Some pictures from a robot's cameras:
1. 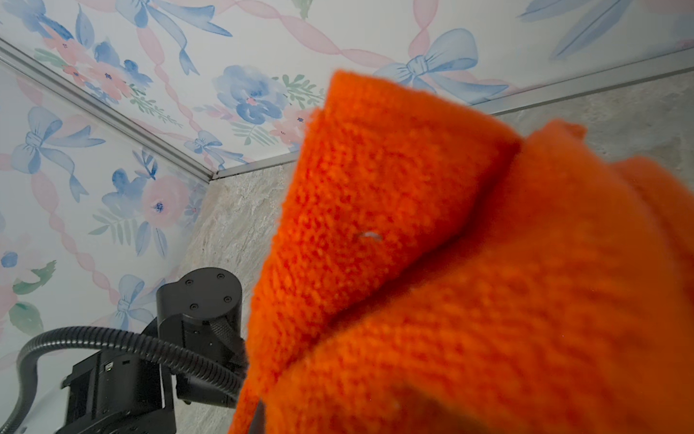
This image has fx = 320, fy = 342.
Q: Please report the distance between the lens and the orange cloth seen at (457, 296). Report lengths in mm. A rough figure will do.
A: about 60 mm
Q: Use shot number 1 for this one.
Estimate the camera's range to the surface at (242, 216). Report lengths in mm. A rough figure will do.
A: about 718 mm
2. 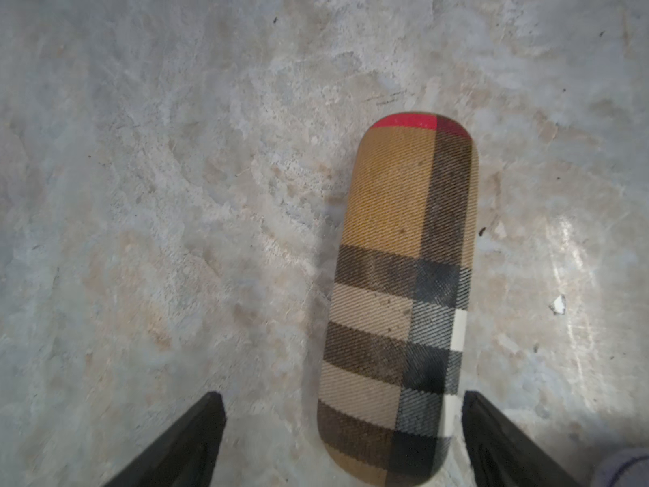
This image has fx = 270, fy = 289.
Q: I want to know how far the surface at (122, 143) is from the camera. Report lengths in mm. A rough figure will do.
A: about 232 mm
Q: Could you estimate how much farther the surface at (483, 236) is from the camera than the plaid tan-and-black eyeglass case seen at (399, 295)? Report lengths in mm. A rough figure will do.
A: about 29 mm
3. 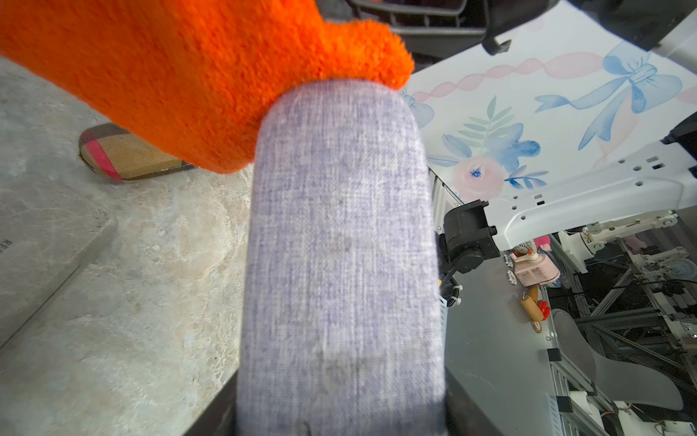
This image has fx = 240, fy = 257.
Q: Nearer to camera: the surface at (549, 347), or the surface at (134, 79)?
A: the surface at (134, 79)
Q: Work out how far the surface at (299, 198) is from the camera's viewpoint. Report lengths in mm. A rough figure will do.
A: about 70 mm
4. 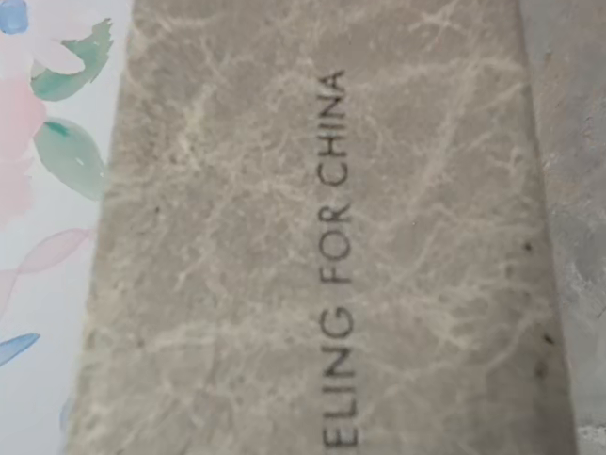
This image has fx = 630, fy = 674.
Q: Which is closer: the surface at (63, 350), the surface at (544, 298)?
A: the surface at (544, 298)
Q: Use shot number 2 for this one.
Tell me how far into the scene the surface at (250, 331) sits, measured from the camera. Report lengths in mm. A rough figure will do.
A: about 171 mm
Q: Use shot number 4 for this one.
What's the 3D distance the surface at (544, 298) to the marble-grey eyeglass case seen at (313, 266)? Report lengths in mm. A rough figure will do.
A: about 30 mm
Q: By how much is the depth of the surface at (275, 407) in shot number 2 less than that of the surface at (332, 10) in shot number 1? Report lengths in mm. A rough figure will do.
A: 247 mm
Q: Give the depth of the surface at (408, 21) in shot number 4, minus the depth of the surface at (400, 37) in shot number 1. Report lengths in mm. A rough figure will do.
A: -325 mm
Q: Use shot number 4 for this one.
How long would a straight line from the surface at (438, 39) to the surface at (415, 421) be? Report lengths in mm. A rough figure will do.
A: about 55 mm
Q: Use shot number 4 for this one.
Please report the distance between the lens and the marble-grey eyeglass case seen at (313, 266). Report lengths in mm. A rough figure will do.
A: about 84 mm
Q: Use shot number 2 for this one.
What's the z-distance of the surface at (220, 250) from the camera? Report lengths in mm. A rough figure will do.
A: about 187 mm
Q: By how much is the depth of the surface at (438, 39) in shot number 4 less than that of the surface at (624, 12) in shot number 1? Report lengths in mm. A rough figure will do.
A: 264 mm
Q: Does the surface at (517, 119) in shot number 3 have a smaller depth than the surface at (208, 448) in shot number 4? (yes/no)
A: no
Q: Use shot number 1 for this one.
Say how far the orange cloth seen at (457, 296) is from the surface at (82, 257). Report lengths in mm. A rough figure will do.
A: about 891 mm
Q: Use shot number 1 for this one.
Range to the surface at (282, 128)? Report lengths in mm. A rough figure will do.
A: about 648 mm
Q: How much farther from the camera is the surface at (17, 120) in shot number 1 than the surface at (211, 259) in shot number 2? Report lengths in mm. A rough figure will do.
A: 397 mm
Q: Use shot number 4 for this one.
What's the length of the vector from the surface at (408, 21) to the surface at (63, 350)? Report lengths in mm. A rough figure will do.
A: about 546 mm
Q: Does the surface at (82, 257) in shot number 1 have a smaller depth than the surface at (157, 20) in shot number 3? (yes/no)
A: no
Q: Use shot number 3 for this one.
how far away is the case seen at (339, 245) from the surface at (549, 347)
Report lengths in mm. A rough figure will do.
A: about 866 mm
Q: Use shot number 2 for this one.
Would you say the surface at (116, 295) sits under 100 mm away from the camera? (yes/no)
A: no
